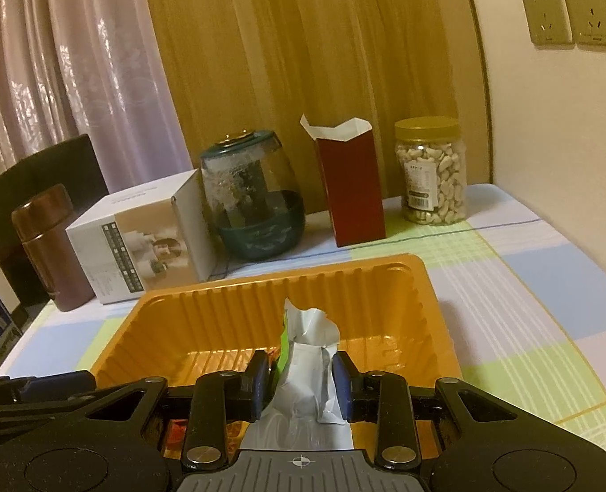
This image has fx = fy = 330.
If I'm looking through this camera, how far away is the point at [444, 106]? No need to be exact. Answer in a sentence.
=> The depth is 19 inches.
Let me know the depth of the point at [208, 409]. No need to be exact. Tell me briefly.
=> Roughly 3 inches.
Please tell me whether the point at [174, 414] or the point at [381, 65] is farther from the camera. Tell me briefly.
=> Looks like the point at [381, 65].
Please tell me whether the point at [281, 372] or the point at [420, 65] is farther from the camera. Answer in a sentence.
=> The point at [420, 65] is more distant.
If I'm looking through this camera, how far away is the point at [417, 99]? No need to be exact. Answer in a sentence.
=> The camera is 18 inches from the point at [417, 99].
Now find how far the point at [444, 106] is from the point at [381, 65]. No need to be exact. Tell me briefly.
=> ~5 inches
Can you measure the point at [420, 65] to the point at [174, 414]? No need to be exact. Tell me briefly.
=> Somewhere around 21 inches.
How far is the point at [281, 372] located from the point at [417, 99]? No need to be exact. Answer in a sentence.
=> It's about 19 inches.
